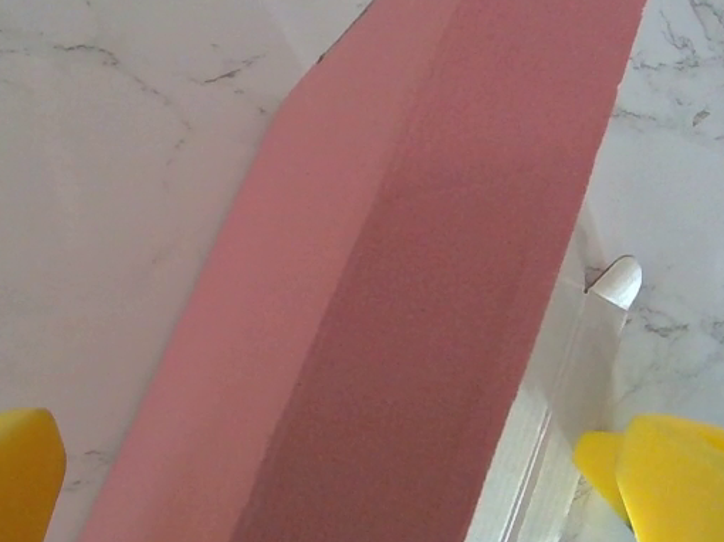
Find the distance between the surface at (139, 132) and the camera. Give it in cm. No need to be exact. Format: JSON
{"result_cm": 18}
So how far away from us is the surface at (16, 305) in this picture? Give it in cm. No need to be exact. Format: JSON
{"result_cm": 16}
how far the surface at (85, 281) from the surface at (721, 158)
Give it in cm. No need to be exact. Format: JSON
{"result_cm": 31}
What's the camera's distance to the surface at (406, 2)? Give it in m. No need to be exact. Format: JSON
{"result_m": 0.09}
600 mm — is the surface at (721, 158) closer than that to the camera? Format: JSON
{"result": true}
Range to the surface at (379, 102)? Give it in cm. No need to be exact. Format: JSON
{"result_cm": 8}
